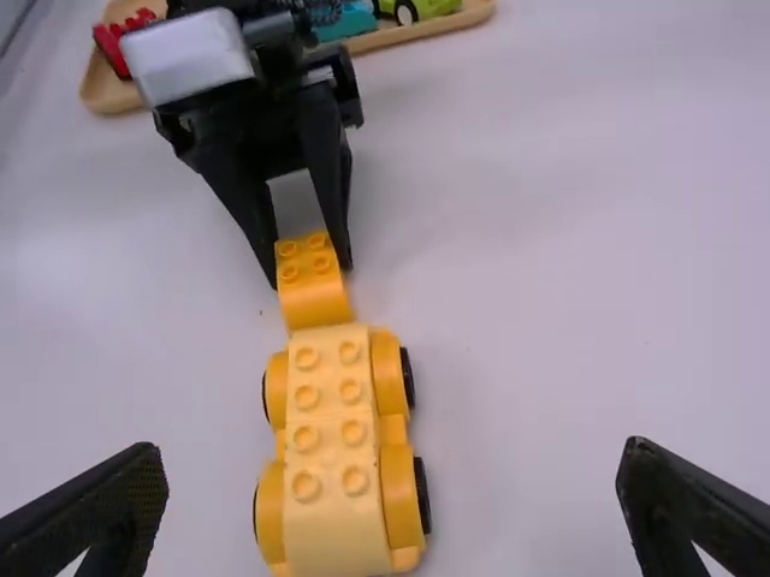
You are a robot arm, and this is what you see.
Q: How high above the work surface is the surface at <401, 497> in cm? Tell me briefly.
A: Its height is 3.3 cm.
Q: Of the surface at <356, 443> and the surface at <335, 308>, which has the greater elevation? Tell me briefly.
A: The surface at <356, 443> is higher.
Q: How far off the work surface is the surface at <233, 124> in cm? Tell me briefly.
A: It's 7.5 cm up.
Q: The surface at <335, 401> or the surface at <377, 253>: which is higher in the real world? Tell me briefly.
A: It's the surface at <335, 401>.
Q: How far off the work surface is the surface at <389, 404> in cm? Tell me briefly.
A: It's 2.6 cm up.
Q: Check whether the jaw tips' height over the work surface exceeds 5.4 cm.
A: Yes.
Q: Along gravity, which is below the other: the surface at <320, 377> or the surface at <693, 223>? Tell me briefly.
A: It's the surface at <693, 223>.
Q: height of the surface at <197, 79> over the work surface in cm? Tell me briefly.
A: It's 11.9 cm up.
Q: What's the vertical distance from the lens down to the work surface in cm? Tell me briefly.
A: It's 19.5 cm up.
